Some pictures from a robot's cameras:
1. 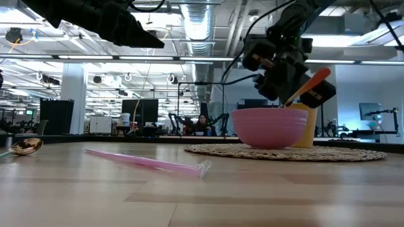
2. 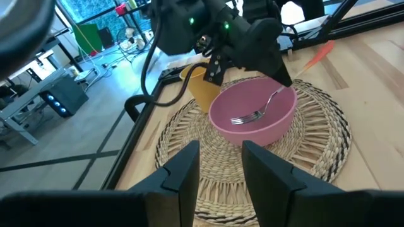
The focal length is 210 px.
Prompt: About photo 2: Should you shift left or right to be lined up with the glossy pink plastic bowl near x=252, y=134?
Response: right

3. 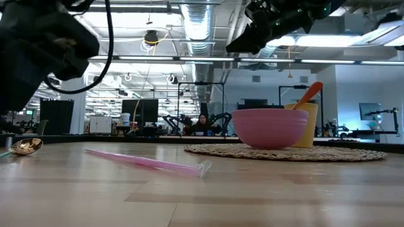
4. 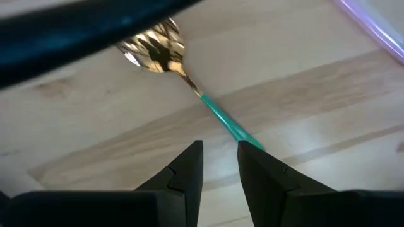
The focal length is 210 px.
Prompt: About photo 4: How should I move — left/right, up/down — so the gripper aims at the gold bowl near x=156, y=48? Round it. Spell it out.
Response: left two inches, up two inches

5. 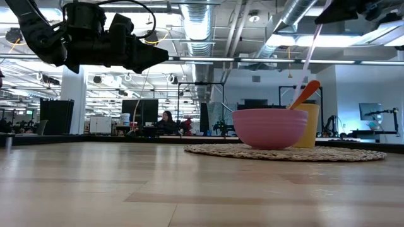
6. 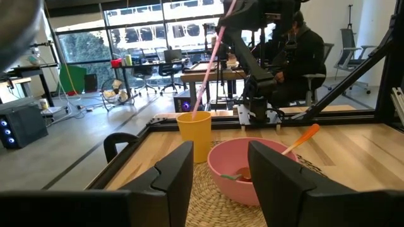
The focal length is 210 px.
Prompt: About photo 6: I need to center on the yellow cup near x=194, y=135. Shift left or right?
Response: left

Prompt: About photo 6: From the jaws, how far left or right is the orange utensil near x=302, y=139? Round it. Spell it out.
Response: right seven inches

